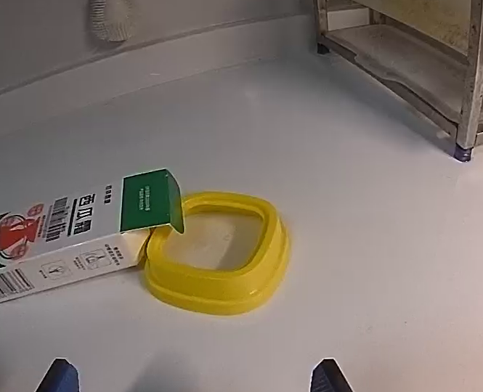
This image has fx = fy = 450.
Give the depth of the yellow lid at pixel <217, 253> relative to the camera. 9.2 in.
Give the depth of the surface at <411, 380> relative to the camera. 6.5 in.
Give the depth of the surface at <142, 390> relative to the camera. 6.9 in.
Give the depth of the surface at <389, 74> relative to the camera. 13.3 in.
Give the depth of the surface at <481, 289> relative to the camera. 7.8 in.
Give the depth of the surface at <59, 303> relative to the camera. 8.6 in.
